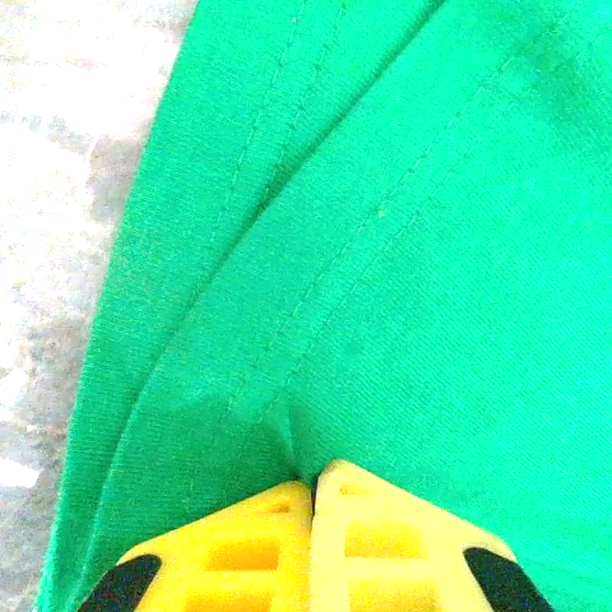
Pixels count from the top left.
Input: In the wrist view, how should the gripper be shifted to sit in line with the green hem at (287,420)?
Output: left: 4 millimeters; up: 18 millimeters
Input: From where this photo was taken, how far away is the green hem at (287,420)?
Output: 85 millimeters
